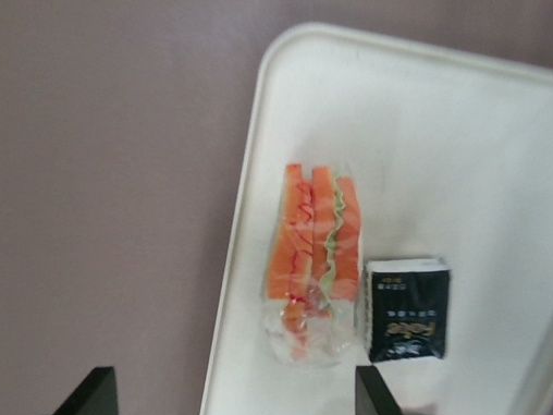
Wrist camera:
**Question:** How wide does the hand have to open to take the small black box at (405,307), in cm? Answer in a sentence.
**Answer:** The width of the small black box at (405,307) is 5.4 cm.

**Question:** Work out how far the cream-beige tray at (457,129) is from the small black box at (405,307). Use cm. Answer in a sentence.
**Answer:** Going straight from the cream-beige tray at (457,129) to the small black box at (405,307) covers 12.2 cm.

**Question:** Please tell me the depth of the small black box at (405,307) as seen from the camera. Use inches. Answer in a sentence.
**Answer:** Looking through the camera, the small black box at (405,307) is about 10.9 in away.

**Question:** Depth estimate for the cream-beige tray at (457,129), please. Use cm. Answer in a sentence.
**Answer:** The distance from the camera to the cream-beige tray at (457,129) is 27.1 cm.

